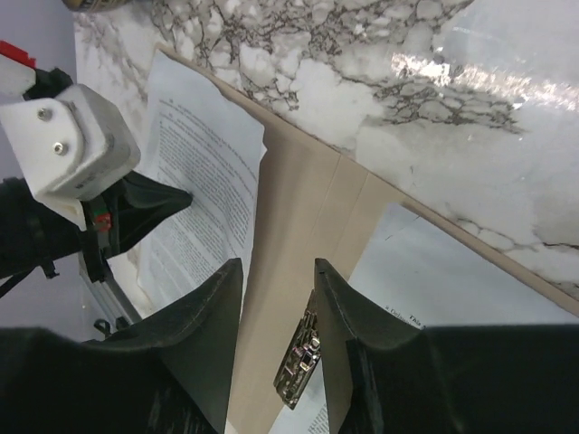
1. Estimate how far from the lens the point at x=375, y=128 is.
It's roughly 7 in from the lens.
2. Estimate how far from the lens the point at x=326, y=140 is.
It's roughly 8 in from the lens.
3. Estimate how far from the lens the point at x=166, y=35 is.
It's roughly 12 in from the lens.
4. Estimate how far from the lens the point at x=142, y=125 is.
It's roughly 15 in from the lens.
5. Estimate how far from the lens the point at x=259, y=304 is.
It's roughly 11 in from the lens.
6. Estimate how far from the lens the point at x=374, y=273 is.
It's roughly 8 in from the lens.
